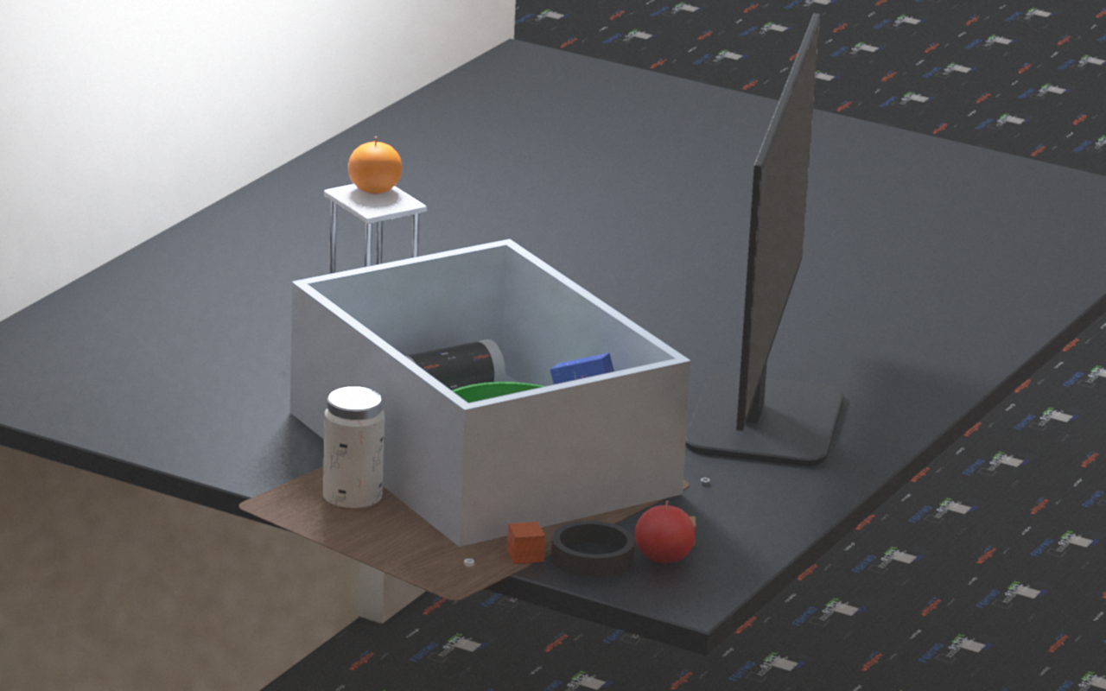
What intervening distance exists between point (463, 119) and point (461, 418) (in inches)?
53.30

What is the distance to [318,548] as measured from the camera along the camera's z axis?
20.003 ft

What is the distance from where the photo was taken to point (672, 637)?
4563 mm

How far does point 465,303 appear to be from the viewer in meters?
5.07

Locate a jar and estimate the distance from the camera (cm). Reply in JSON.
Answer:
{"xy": [353, 448], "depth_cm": 473.4}

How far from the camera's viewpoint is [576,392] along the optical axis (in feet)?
15.44

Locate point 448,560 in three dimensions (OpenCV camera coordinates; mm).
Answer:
(-117, 240, 4668)

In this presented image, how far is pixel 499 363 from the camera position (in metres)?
5.03

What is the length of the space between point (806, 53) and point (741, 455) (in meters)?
0.49

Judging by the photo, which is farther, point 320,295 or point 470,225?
point 470,225

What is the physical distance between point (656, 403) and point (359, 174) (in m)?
0.57

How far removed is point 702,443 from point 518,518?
0.32 metres

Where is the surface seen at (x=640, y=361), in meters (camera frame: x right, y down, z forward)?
(0.102, 0.019, 4.850)

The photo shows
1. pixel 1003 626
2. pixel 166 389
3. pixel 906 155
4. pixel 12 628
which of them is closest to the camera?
pixel 166 389

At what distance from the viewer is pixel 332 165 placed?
5749 millimetres

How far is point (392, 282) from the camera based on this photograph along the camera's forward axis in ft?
16.41

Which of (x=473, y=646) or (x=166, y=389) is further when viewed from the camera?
(x=473, y=646)

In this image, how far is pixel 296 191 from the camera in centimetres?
565.7
